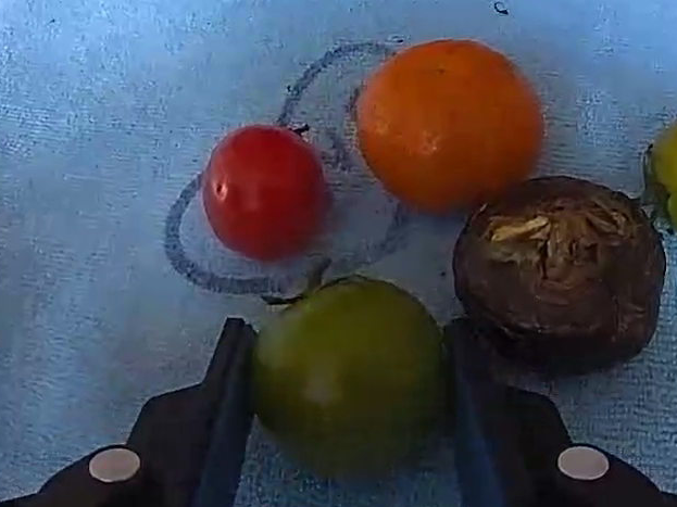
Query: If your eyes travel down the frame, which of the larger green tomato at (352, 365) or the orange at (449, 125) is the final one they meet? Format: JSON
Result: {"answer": "the larger green tomato"}
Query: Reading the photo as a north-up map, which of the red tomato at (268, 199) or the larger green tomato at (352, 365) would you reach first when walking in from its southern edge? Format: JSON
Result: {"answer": "the larger green tomato"}
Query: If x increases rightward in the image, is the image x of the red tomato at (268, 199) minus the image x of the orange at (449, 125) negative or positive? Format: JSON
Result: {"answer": "negative"}
